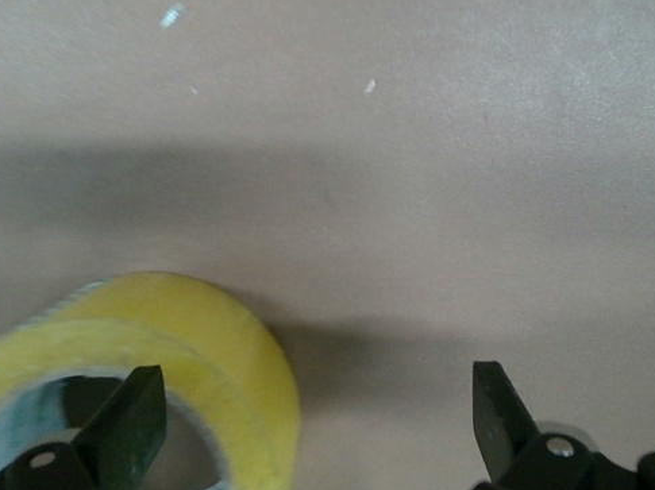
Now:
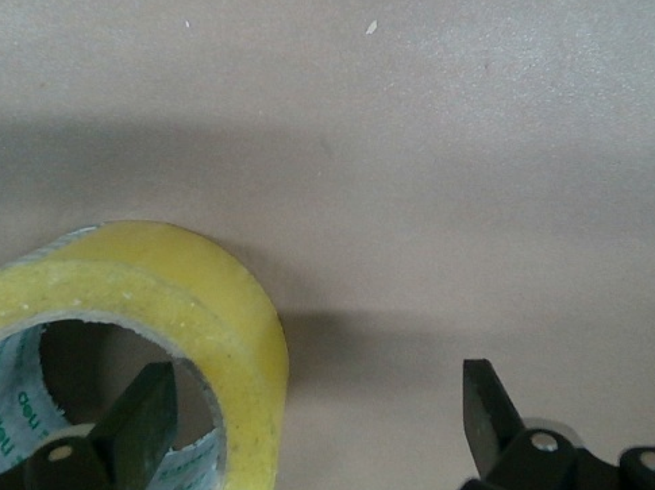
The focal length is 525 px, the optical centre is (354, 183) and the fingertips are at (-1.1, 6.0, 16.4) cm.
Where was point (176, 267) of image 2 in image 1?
[173, 318]
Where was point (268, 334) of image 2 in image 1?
[269, 373]
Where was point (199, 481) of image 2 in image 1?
out of view
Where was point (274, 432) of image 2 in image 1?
[280, 472]
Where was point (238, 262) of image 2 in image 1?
[240, 304]
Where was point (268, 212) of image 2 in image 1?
[272, 260]
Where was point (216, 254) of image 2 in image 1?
[217, 299]
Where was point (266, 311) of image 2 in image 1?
[268, 351]
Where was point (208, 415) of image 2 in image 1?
[211, 461]
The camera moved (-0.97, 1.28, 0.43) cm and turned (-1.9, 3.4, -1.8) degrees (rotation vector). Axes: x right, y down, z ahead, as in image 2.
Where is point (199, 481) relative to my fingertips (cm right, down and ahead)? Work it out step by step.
Same point in image 1: out of view, so can't triangulate
Depth ≈ 16.2 cm
Right of the camera ≈ -4.9 cm
Down from the camera ≈ 9.3 cm
Offset = (right, down, depth) - fingertips = (-4.9, 9.3, 16.2) - (-1.1, 6.0, 16.4) = (-3.8, 3.3, -0.2) cm
If I closed now, would that point be between the fingertips? no
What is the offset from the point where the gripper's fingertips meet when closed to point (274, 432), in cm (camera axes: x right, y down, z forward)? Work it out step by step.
Same point in image 1: (280, 472)
Lens distortion: small
With the camera's turn undone = (280, 472) rotated by (1.9, -3.4, 1.8) degrees = (241, 450)
Shift in x = 241 - 274 = -33 px
Pixels from centre = 241 - 354 = -113 px
Depth = (focal length × move right - pixels from centre × move ahead) / shift = (525 × (-0.97) - (-113) × 0.43) / (-33) = (-509.25 - (-48.59)) / (-33) = -460.66 / (-33) = 14.0 cm
Right of the camera = (x - centre x) × depth / focal length = (274 - 354) × 14.0 / 525 = -2.1 cm
Down from the camera = (y - centre y) × depth / focal length = (432 - 183) × 14.0 / 525 = 6.6 cm
Offset = (right, down, depth) - fingertips = (-2.1, 6.6, 14.0) - (-1.1, 6.0, 16.4) = (-1.0, 0.6, -2.4) cm
If I closed now, would that point be between the fingertips? maybe
